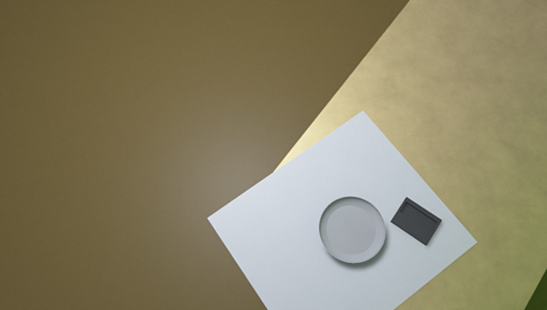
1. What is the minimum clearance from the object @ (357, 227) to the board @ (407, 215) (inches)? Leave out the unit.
0.9
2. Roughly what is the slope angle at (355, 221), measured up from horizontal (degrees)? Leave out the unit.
0
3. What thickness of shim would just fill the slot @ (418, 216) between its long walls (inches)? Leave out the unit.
1.3
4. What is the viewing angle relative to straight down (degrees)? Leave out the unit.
19
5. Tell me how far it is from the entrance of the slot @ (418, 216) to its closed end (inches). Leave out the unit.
0.3
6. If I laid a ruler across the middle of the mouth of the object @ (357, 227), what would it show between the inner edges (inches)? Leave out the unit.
6.4
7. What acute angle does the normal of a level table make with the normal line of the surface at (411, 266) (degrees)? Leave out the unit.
0
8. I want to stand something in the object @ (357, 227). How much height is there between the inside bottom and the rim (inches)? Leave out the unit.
0.6
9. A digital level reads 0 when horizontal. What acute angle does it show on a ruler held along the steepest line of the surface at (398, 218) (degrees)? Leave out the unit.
0
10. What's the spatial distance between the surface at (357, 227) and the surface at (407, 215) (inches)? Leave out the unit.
5.2
